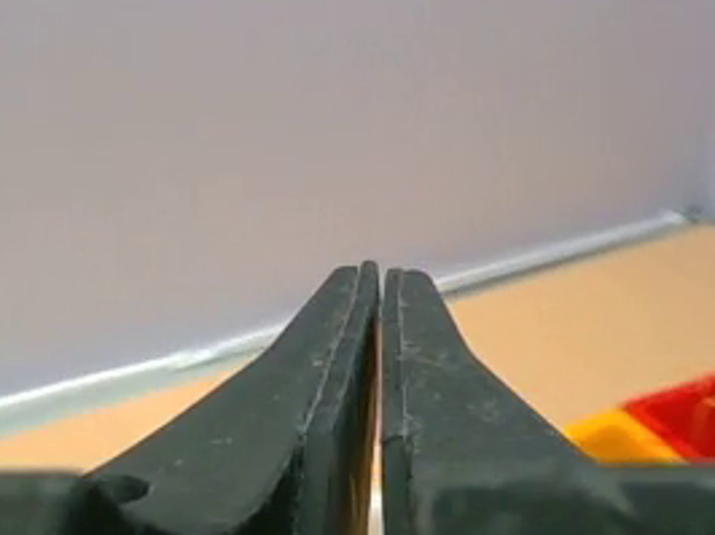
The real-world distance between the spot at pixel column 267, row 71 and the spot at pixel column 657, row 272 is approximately sixteen inches.
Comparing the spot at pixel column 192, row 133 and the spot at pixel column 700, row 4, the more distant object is the spot at pixel column 700, row 4.
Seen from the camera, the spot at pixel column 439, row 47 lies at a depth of thirty inches.
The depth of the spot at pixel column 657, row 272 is thirty-six inches.
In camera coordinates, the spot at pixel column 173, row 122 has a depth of twenty-six inches.
